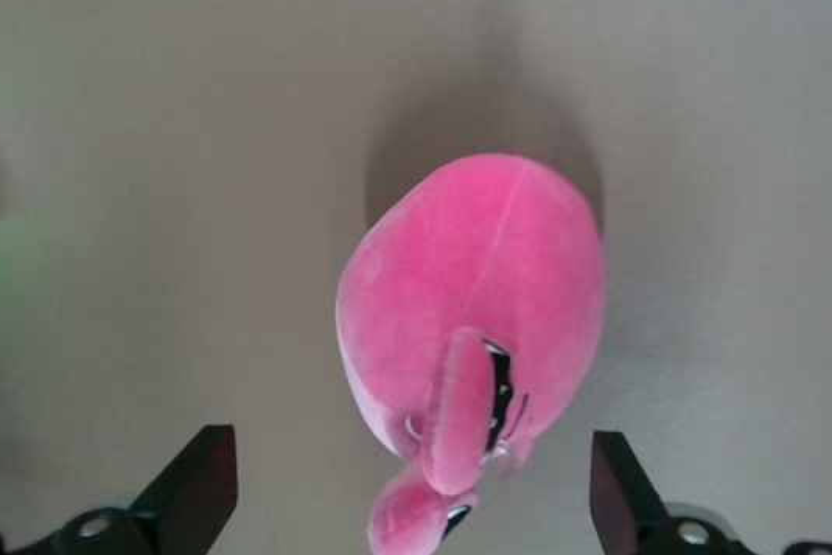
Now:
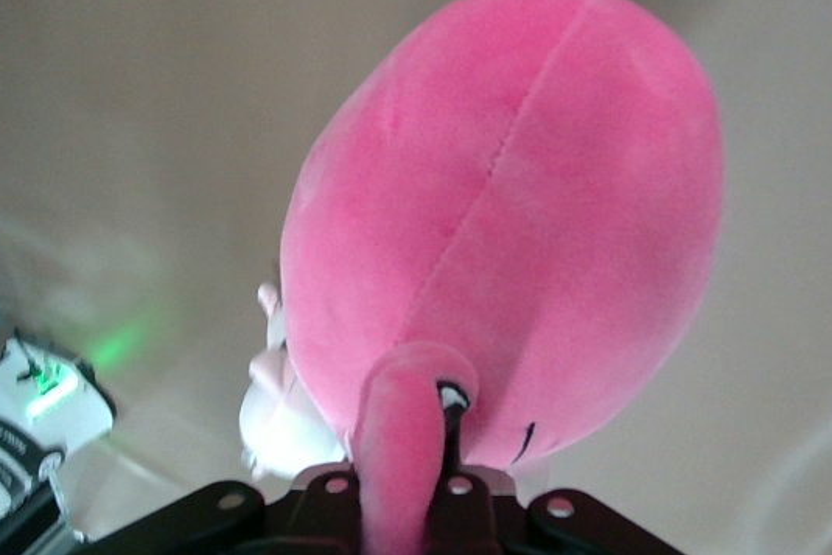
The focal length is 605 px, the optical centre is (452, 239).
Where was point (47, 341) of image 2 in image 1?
out of view
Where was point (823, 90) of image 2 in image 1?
[763, 517]
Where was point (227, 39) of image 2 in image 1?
[244, 514]
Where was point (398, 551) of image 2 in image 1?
moved
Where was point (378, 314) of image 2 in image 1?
moved
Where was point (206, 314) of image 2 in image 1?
out of view
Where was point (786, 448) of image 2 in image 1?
out of view
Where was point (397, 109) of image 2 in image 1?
moved
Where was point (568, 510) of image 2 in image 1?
on the gripper
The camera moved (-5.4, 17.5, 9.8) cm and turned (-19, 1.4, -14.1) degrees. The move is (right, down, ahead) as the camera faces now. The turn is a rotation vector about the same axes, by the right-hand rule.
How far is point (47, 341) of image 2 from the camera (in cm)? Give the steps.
Same point in image 1: out of view, so can't triangulate
Depth: about 96.9 cm
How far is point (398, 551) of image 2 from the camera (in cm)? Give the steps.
Same point in image 1: it moved, so can't triangulate
Depth: about 10.5 cm
